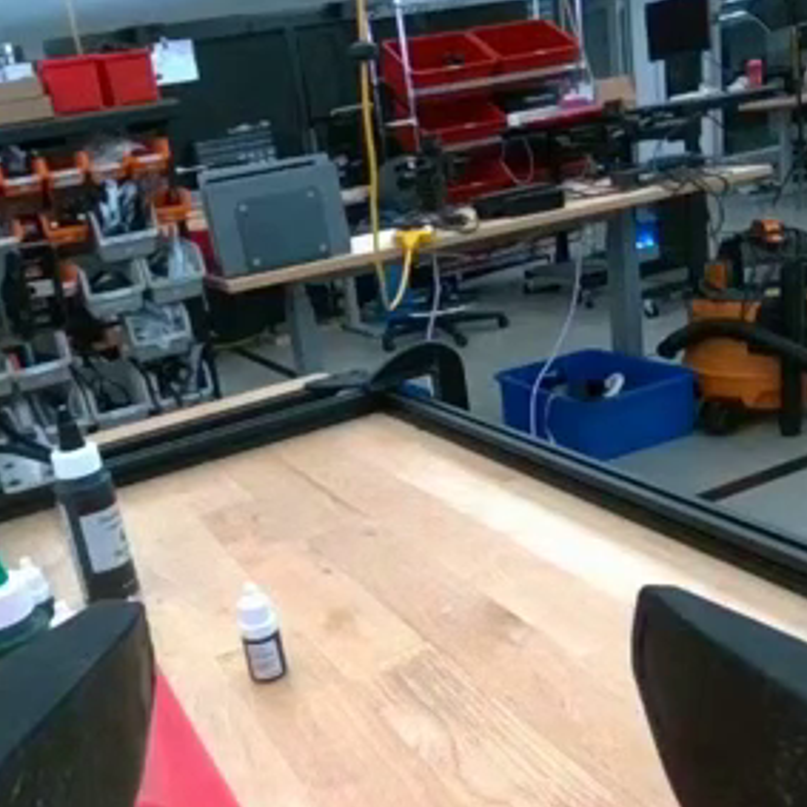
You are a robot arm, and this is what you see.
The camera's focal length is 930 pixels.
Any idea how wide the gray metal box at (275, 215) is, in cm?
32.8 centimeters
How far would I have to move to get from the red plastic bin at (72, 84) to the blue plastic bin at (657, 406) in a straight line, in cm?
177.3 centimeters
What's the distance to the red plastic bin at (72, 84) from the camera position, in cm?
207.6 centimeters
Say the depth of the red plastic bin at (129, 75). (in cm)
209.5 centimeters
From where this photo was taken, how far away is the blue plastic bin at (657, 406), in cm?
263.9 centimeters
